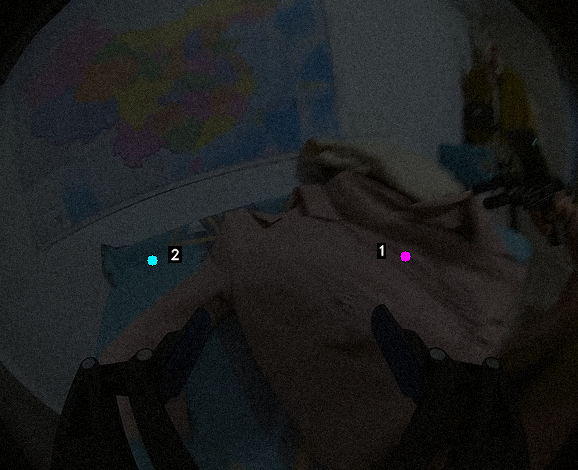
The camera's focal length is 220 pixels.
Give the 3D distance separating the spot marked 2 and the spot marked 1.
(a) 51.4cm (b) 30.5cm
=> a
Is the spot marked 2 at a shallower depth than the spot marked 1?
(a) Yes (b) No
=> b
